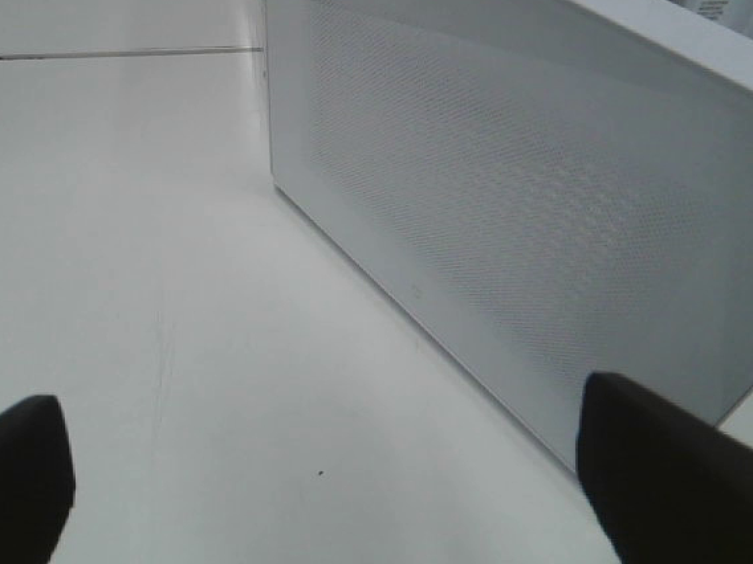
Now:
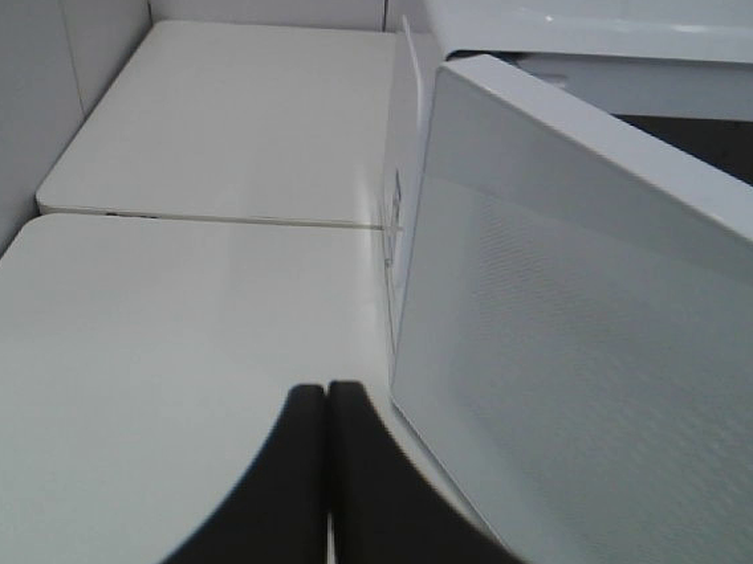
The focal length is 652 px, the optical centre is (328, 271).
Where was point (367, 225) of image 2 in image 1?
[248, 48]
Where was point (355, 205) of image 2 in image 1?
[236, 32]
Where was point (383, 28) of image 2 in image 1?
out of view
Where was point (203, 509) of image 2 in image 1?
[123, 279]
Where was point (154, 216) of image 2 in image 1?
[40, 57]
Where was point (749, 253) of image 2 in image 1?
out of view
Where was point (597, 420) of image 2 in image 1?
[406, 139]
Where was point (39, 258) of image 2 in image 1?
out of view
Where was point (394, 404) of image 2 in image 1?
[278, 188]
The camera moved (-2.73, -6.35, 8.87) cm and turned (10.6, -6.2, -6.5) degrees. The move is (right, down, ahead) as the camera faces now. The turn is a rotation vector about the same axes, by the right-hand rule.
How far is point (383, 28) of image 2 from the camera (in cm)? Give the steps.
In image 1: out of view, so can't triangulate
Depth by eye: about 112.9 cm
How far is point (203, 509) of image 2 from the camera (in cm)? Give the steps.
In image 1: (123, 279)
Lens distortion: small
With the camera's turn undone = (123, 279) rotated by (-10.6, 6.2, 6.5) degrees = (189, 380)
Parallax in y = 380 - 509 = -129 px
Pixels from centre = 380 - 271 = 109 px
Depth = (focal length * move down - pixels from centre * move ahead) / parallax = (652 * (-6.35) - 109 * 8.87) / (-129) = (-4140.2 - 966.83) / (-129) = -5107.03 / (-129) = 39.6 cm
